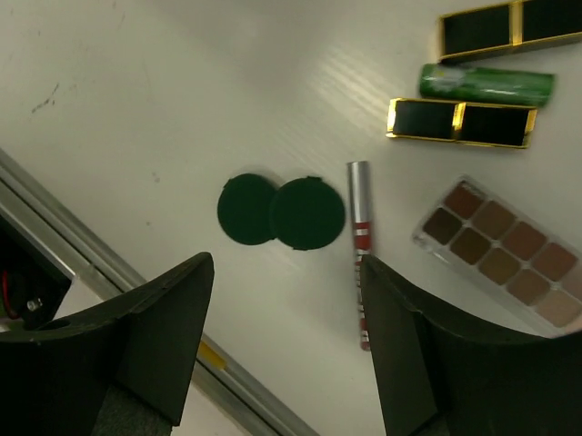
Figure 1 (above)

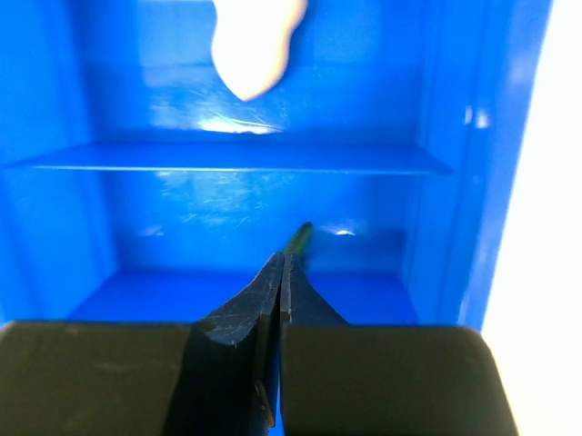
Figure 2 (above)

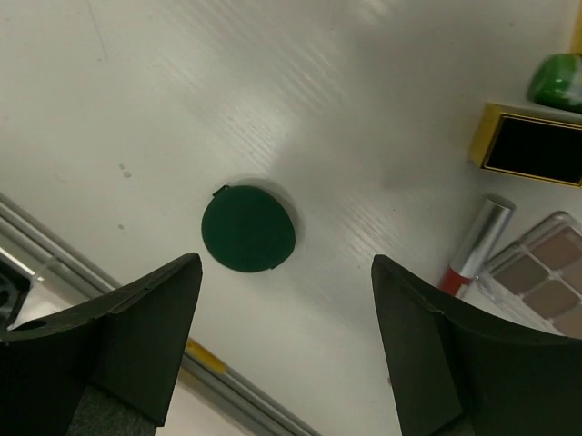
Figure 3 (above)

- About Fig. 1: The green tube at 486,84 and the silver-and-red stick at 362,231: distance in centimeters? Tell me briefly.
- Looks like 11.1 centimeters.
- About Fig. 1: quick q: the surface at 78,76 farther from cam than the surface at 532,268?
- yes
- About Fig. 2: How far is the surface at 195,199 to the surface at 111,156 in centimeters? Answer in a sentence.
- I get 5.2 centimeters.
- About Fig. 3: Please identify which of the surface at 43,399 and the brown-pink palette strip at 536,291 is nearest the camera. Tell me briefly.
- Going with the surface at 43,399.
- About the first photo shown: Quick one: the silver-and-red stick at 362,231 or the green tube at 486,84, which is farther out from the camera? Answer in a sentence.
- The silver-and-red stick is further away.
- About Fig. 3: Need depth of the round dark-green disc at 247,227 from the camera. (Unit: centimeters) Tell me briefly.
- 19.3 centimeters.
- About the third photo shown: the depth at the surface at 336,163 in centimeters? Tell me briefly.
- About 17.2 centimeters from the camera.
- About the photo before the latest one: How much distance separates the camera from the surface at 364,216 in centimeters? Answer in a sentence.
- The camera is 20.3 centimeters from the surface at 364,216.
